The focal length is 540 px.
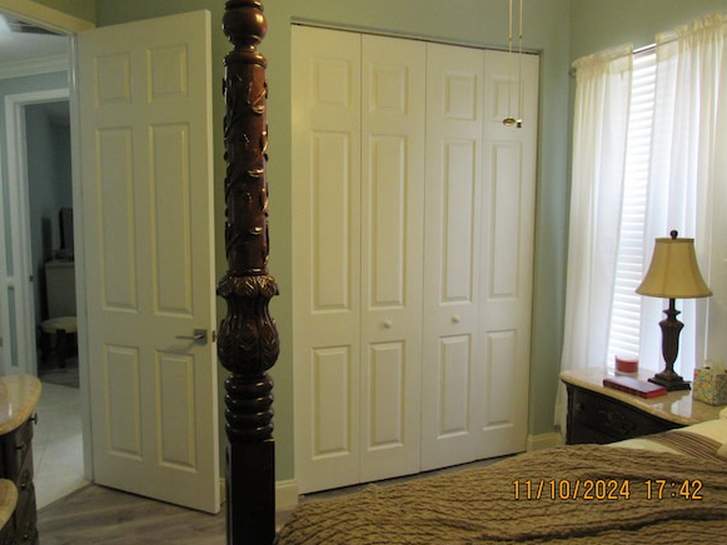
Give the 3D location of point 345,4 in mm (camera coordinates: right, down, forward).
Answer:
(-84, -1282, 2566)

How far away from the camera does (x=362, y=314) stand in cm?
275

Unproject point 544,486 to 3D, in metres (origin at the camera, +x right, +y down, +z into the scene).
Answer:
(0.43, 0.51, 1.29)

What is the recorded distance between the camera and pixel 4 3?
84.4 inches

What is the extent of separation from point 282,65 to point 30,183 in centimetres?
348

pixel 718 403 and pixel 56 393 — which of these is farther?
pixel 56 393

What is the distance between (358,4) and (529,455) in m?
2.17

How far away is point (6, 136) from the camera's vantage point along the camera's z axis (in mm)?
3991

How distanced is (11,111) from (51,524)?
3.09 metres

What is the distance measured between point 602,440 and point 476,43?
206 centimetres

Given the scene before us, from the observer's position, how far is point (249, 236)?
116 cm

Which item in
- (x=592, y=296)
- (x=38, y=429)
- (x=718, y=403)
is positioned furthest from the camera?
(x=38, y=429)

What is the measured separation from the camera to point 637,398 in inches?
84.5

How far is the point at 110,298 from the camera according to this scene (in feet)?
8.47

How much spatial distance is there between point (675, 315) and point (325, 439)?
1.71 metres

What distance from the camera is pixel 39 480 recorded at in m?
2.82

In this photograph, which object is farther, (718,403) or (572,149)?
(572,149)

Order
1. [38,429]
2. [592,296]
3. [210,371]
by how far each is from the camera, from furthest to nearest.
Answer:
[38,429] > [592,296] > [210,371]

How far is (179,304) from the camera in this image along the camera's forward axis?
8.11ft

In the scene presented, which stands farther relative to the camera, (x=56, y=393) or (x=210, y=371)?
(x=56, y=393)

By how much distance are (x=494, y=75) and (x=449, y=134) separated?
17.2 inches

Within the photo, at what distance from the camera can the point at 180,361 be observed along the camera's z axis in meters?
2.49

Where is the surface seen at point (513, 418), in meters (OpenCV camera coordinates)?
(0.88, 0.85, 3.14)
